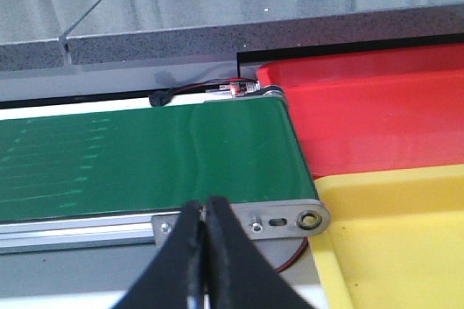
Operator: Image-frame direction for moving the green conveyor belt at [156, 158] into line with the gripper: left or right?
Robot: right
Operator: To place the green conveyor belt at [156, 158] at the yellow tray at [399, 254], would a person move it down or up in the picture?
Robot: down
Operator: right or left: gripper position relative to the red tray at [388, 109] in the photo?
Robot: left
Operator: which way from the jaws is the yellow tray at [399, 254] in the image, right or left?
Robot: right
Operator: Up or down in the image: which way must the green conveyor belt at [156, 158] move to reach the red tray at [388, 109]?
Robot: up
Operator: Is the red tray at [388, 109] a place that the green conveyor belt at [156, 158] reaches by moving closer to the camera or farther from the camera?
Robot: farther
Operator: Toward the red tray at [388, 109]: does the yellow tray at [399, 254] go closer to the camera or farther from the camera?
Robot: farther
